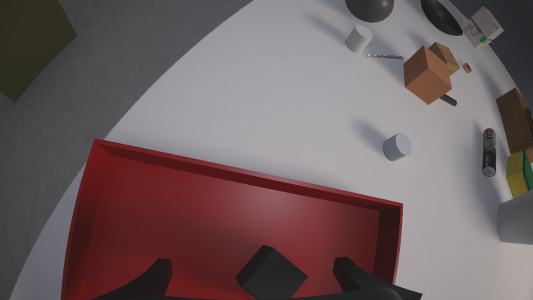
Say the move that gets the fingers lined up with the driver bit seen at [449, 100]. (Unit: mm) 240 to the right / 115 up
Is the tray seen at [210, 229] on the gripper's line, within 10 mm? No.
Advance the TCP 40 mm along its approach direction: would it remain short of the block seen at [426, 75]? Yes.
What is the depth gap between the gripper fingertips and the battery seen at [489, 152], along the approach direction only? (Unit: mm) 73
how far from the cube seen at [270, 275] are the gripper tips right now
(Unit: mm) 10
Which direction along the image's vertical axis must the gripper shift to point at the battery seen at [489, 152]? up
The drill bit seen at [385, 56] within 400 mm of the fingers' ends? Yes.
